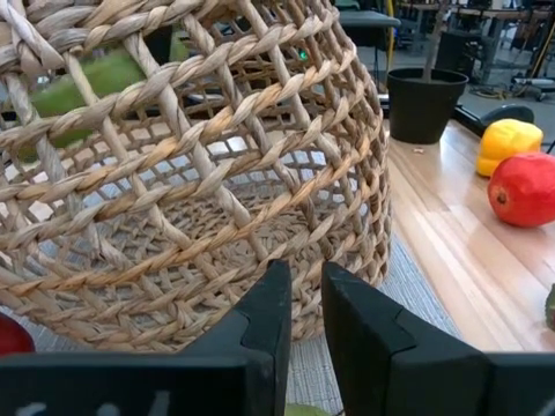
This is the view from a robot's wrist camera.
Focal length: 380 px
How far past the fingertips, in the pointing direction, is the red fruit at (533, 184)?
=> Roughly 9.8 inches.
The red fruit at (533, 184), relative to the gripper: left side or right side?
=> Right.
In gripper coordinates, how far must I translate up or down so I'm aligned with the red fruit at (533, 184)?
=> 1.9 inches down.
